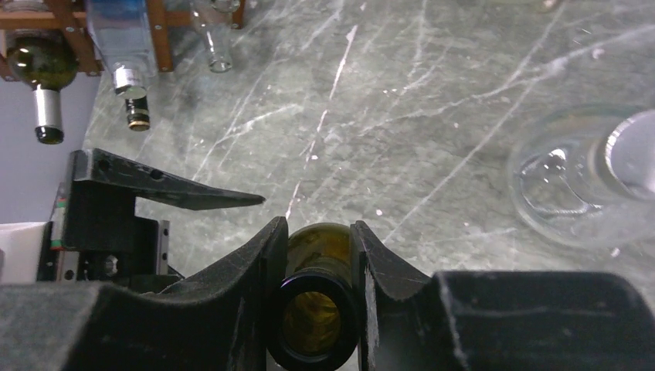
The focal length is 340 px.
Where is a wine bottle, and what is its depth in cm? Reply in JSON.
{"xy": [314, 328], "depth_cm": 10.8}
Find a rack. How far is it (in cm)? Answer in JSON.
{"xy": [64, 18], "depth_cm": 41.2}
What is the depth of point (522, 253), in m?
0.335
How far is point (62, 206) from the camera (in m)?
0.198
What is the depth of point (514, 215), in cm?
34.0
